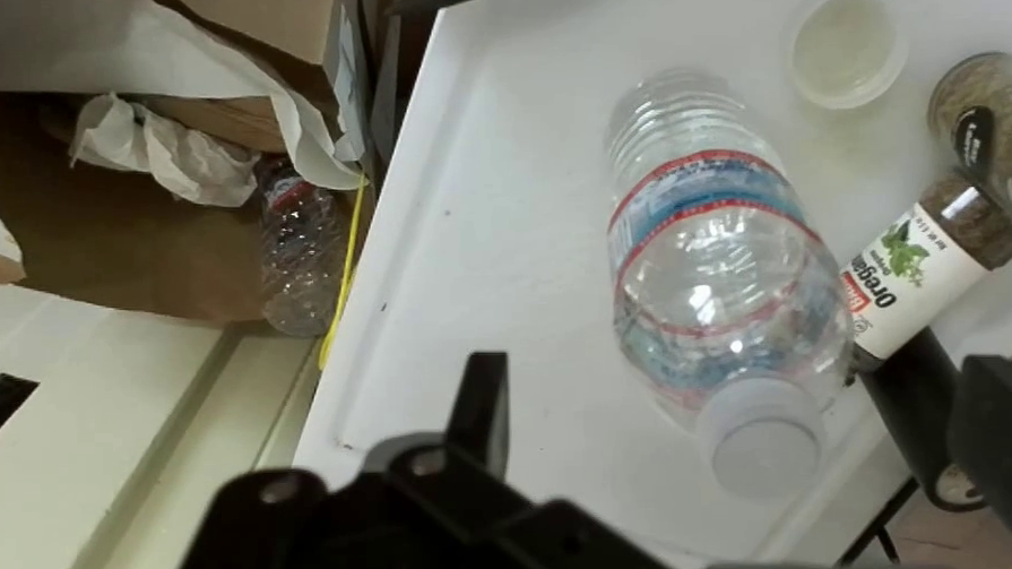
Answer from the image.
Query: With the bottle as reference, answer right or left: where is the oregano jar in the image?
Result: right
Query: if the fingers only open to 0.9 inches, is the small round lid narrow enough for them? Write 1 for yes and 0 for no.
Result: 0
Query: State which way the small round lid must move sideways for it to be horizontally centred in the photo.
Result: left
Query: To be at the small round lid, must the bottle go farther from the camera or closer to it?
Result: farther
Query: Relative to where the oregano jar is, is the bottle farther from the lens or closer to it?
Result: closer
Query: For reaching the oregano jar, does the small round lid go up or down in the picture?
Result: down
